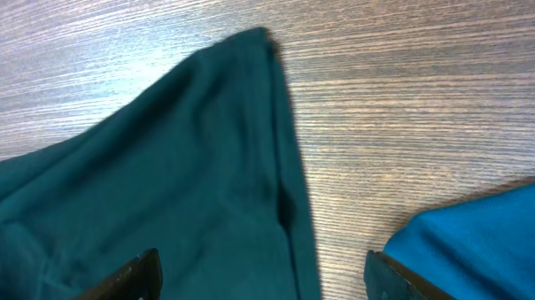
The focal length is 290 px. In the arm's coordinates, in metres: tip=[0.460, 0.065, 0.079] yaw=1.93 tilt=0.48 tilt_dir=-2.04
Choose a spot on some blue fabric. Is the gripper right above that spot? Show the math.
Blue fabric: at (476, 244)
Where the gripper would land: (317, 203)
Offset right in the picture ≈ 0.082 m
Offset up in the picture ≈ -0.012 m
Picture right, in the arm's axes = (cos(yaw), sin(yaw)) = (cos(1.93), sin(1.93)) = (-0.352, 0.936)
Picture up, in the arm's axes = (-sin(yaw), cos(yaw)) = (-0.936, -0.352)
Move = offset right × picture right + offset up × picture up = 0.082 × (-0.352, 0.936) + (-0.012) × (-0.936, -0.352) = (-0.018, 0.081) m
New position = tip + move = (0.460, 0.065) + (-0.018, 0.081) = (0.442, 0.146) m
Length of the move = √((-0.018)² + 0.081²) = 0.083 m
Lined up (within 0.02 m)? 0.083 ≥ 0.02, so no
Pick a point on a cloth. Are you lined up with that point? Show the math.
Cloth: at (176, 180)
Where the gripper would land: (317, 203)
Offset right in the picture ≈ -0.106 m
Offset up in the picture ≈ 0.008 m
Picture right, in the arm's axes = (cos(yaw), sin(yaw)) = (cos(1.93), sin(1.93)) = (-0.352, 0.936)
Picture up, in the arm's axes = (-sin(yaw), cos(yaw)) = (-0.936, -0.352)
Move = offset right × picture right + offset up × picture up = -0.106 × (-0.352, 0.936) + 0.008 × (-0.936, -0.352) = (0.030, -0.102) m
New position = tip + move = (0.460, 0.065) + (0.030, -0.102) = (0.490, -0.037) m
Length of the move = √(0.030² + (-0.102)²) = 0.106 m
Lined up (within 0.02 m)? 0.106 ≥ 0.02, so no
